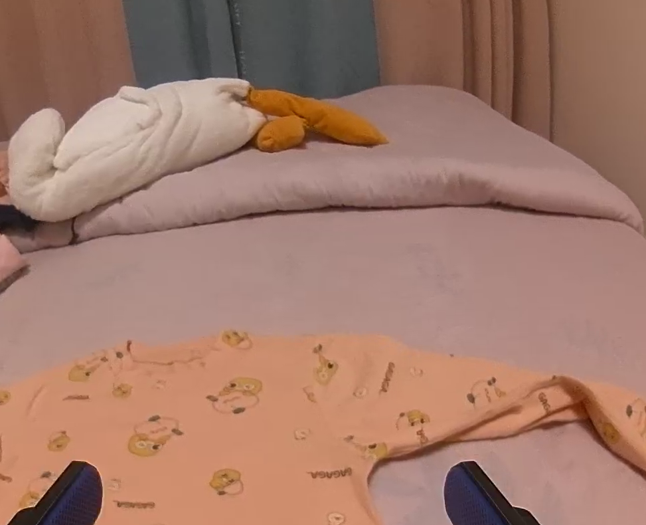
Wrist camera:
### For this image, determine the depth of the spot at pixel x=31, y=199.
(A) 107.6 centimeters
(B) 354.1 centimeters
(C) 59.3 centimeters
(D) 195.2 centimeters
(C) 59.3 centimeters

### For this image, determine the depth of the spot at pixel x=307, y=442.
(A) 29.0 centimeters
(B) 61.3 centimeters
(A) 29.0 centimeters

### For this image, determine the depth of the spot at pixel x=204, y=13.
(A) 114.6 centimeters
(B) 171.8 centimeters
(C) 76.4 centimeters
(A) 114.6 centimeters

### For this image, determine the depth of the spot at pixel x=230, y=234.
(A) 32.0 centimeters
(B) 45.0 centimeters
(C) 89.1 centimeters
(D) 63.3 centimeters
(D) 63.3 centimeters

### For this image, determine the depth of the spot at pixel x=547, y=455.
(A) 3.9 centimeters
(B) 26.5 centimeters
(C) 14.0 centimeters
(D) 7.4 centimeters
(B) 26.5 centimeters

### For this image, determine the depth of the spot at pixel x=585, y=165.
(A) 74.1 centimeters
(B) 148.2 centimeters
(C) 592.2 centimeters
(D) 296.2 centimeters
(A) 74.1 centimeters

